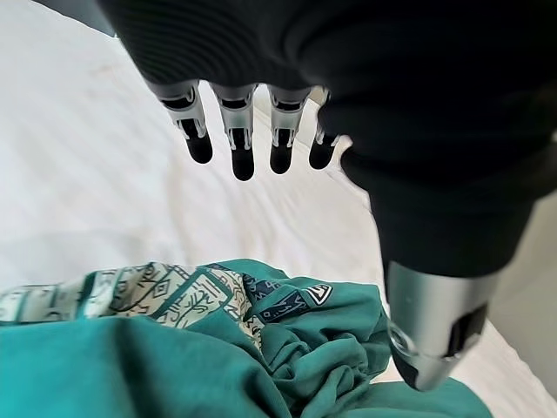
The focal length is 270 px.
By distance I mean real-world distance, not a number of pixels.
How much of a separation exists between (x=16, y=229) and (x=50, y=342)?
0.158 meters

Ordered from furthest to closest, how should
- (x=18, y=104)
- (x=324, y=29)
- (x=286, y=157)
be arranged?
(x=18, y=104) → (x=286, y=157) → (x=324, y=29)

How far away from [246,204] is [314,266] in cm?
13.2

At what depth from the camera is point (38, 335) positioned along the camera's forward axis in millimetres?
107

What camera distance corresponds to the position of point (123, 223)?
0.257 metres

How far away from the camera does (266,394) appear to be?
0.390 feet

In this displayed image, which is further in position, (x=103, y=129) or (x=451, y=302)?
(x=103, y=129)

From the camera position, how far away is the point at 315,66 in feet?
0.178

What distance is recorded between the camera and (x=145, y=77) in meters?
0.083

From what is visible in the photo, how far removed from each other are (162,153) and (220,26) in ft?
1.069

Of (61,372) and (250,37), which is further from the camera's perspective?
(61,372)

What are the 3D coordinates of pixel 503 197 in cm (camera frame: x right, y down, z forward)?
(4.0, -0.5, 5.0)

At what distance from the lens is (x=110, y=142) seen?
31.4cm

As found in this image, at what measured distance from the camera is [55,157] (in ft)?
0.865

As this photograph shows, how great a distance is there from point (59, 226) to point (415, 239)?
0.270 meters

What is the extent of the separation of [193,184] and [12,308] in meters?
0.235

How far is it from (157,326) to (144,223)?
0.178m

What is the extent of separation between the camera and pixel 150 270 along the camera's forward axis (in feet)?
0.545

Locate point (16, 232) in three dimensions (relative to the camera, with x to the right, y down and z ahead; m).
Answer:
(-0.203, 0.006, 0.206)

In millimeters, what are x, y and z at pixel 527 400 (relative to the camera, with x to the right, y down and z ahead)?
(500, 361, 553)

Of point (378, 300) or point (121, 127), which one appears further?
point (121, 127)

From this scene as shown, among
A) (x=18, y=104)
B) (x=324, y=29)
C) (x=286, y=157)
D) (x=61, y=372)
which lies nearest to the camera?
(x=324, y=29)

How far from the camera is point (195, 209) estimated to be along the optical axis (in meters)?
0.321
